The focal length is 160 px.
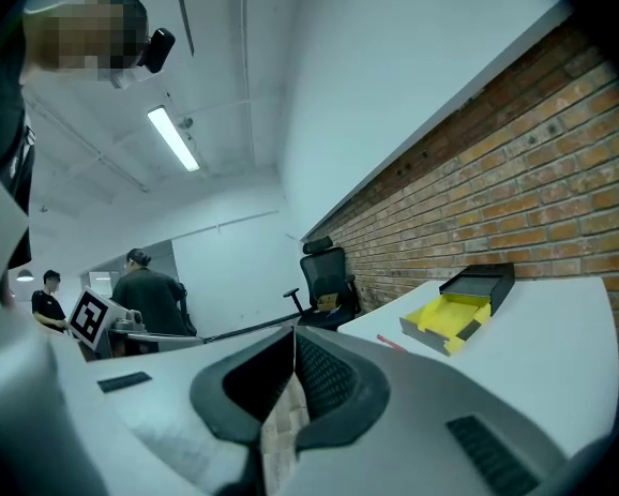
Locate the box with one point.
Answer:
(448, 318)

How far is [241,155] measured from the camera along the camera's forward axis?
2610 mm

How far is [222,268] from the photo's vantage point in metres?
2.659

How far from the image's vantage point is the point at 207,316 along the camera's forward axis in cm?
248.4

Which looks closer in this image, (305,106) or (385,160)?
(385,160)

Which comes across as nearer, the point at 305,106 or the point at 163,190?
the point at 305,106

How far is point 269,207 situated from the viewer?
2.989m

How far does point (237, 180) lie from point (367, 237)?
9.087ft

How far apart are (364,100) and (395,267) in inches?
41.19

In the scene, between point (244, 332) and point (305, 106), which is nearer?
point (305, 106)

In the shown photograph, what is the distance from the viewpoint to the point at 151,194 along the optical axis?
7.737 ft

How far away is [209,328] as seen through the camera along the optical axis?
246.6 centimetres

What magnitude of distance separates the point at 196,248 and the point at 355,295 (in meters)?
2.752

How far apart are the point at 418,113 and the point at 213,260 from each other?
3152mm

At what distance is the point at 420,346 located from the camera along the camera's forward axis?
365mm

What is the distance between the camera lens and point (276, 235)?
2.975m

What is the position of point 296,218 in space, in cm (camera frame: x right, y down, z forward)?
(-22.8, -51.6, 275.1)

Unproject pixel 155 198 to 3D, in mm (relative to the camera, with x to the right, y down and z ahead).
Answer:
(-3066, -989, 2385)
